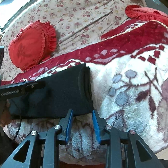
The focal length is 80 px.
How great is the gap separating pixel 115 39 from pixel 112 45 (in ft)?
0.12

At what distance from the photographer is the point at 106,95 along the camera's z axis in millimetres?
155

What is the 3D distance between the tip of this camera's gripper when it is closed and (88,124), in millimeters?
29

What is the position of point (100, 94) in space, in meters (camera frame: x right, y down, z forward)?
(0.034, 0.021, 0.159)

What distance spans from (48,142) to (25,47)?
54.5 cm

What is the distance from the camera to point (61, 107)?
13.8 cm

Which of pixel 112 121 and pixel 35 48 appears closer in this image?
pixel 112 121

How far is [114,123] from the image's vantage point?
4.59 inches

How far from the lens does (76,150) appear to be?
117 mm

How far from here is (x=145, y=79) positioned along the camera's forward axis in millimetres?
127

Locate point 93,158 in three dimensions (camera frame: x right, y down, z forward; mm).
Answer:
(21, 145, 106)

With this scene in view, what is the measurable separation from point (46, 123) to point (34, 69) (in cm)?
30.6

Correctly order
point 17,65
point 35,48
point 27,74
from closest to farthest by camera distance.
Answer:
1. point 27,74
2. point 35,48
3. point 17,65

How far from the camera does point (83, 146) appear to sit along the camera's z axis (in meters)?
0.12

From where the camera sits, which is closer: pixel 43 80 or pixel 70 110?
pixel 70 110

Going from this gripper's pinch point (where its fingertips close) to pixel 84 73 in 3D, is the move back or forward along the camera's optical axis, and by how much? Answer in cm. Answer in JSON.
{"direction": "forward", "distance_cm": 3.5}

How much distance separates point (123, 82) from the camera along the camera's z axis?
0.15 metres

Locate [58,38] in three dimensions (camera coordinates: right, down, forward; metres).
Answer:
(-0.159, -0.296, 0.437)

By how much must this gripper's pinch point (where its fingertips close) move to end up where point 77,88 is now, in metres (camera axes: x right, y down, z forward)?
(-0.008, -0.041, 0.018)

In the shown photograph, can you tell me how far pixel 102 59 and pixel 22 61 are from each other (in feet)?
1.72

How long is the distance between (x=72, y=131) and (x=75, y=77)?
0.355ft

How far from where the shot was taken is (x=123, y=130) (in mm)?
104

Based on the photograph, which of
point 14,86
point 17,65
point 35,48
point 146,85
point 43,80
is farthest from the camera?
point 17,65

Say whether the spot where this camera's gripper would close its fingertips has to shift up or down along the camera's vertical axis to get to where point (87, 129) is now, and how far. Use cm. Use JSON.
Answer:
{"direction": "down", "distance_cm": 3.5}

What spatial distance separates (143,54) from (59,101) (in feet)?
0.83

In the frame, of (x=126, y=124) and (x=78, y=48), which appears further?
(x=78, y=48)

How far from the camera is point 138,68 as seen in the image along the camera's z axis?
15.0 cm
